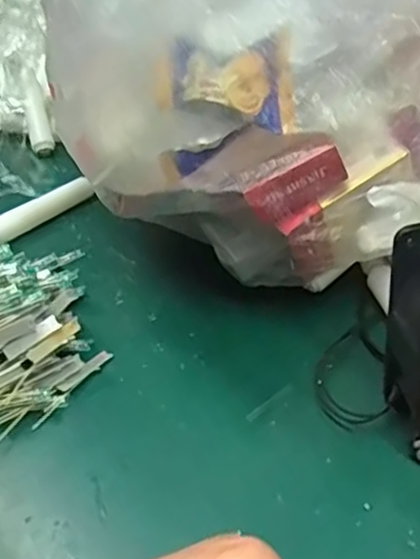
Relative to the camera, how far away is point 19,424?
0.37 m

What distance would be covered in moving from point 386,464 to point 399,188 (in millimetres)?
146

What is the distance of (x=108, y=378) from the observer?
0.39 meters

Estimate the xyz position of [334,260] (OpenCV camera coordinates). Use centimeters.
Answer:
(7.1, -1.1, 36.2)

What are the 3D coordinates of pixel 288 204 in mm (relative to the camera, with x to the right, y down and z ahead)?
(41, -40, 334)

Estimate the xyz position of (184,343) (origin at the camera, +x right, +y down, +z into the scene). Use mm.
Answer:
(-14, 37, 398)

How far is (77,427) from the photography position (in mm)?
363

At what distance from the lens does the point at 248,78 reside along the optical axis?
310 mm

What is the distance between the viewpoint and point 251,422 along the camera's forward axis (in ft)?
1.16

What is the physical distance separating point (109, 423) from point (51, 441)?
0.03 metres

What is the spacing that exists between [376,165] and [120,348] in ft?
0.61

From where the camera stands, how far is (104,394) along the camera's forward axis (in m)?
0.38

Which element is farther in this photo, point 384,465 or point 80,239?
point 80,239

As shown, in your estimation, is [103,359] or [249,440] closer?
[249,440]

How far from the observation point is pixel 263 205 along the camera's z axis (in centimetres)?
33.2

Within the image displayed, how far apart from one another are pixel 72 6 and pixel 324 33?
0.421 feet

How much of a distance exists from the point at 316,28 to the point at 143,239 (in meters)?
0.21

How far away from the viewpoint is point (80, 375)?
1.262 ft

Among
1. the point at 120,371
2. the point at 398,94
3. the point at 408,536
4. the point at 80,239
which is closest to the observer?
the point at 408,536

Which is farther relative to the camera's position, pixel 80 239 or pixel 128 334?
pixel 80 239

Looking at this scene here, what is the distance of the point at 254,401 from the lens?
35.9 cm

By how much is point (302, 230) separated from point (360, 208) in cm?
3.6

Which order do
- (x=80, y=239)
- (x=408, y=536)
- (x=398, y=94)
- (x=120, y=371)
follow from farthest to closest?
(x=80, y=239)
(x=120, y=371)
(x=398, y=94)
(x=408, y=536)
